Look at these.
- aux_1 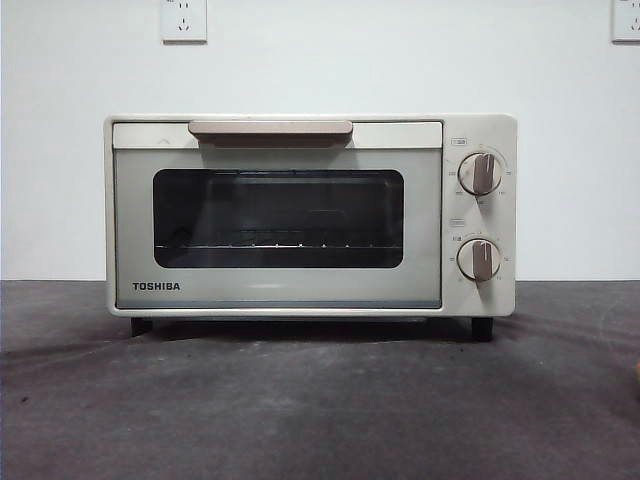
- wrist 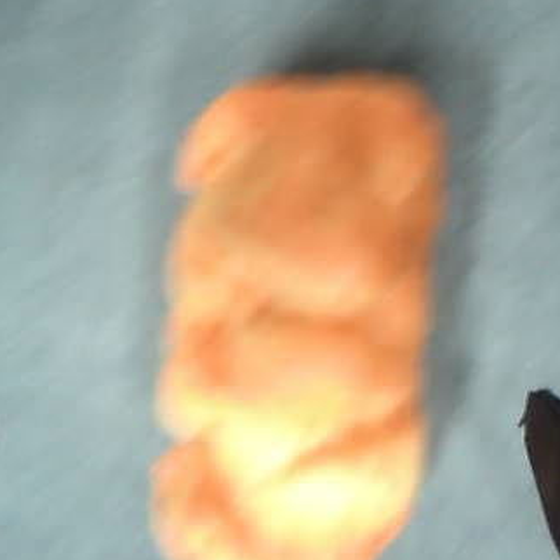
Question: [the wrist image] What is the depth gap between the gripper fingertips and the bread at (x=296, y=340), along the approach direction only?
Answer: approximately 41 millimeters

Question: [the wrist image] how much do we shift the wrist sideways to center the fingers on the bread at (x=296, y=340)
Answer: right by 7 millimeters

